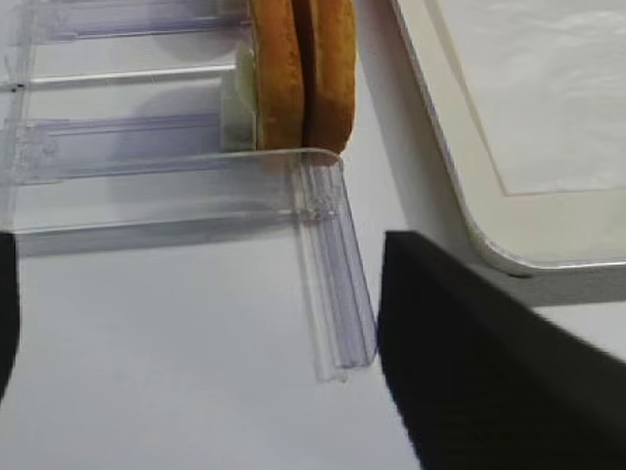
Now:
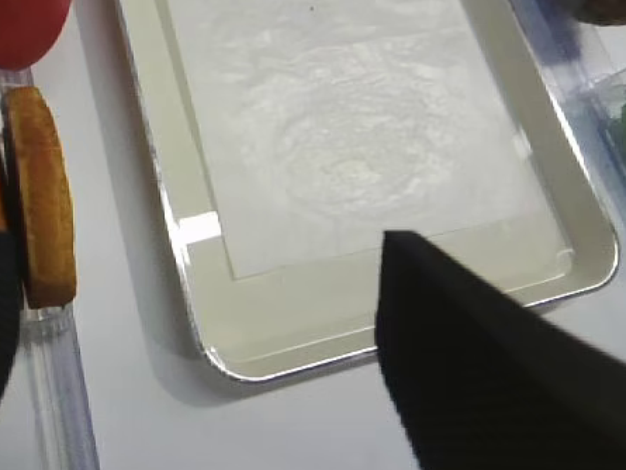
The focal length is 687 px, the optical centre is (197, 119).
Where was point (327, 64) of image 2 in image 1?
[595, 25]
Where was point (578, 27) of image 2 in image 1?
out of view
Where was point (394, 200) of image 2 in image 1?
out of view
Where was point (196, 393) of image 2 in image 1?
hidden
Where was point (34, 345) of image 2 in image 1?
[305, 226]
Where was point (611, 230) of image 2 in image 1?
out of view
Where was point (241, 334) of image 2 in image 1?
[517, 242]
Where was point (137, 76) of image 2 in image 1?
[400, 17]
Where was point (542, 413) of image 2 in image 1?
on the gripper
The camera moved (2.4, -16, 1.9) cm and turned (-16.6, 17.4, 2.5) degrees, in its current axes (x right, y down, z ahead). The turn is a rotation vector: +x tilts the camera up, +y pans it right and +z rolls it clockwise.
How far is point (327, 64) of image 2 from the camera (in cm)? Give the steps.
Same point in image 1: (595, 25)
Lens distortion: small
Corrected for the turn = (595, 25) rotated by (16.6, -17.4, -2.5) degrees = (363, -182)
Parallax in y = -182 − 64 = -246 px
Pixels from centre = -182 − 119 = -301 px
Depth = (focal length × move down − pixels from centre × move ahead) / parallax = (687 × (-16) − (-301) × 1.9) / (-246) = (-10992 − (-571.9)) / (-246) = -10420.1 / (-246) = 42.4 cm
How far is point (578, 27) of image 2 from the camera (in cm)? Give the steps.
Same point in image 1: out of view, so can't triangulate
Depth by eye ≈ 48.2 cm
